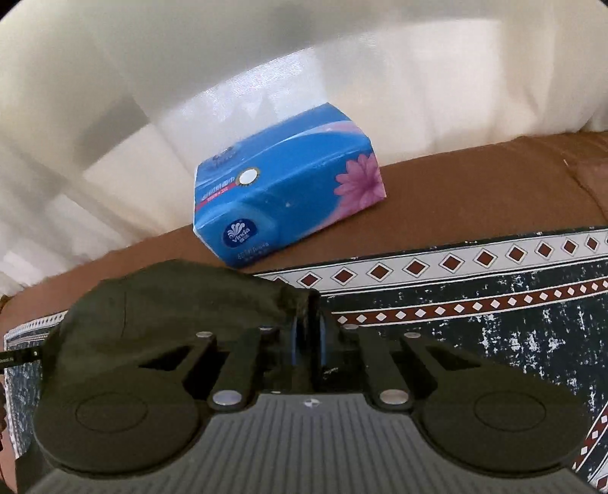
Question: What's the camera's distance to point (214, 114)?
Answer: Looks like 18.2 centimeters.

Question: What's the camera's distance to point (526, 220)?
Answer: Looks like 14.3 centimeters.

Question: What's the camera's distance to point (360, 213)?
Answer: Looks like 19.3 centimeters.

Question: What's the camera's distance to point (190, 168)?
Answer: Looks like 21.8 centimeters.

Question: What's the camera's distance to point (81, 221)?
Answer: Looks like 25.4 centimeters.

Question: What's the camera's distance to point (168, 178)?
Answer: Looks like 22.4 centimeters.

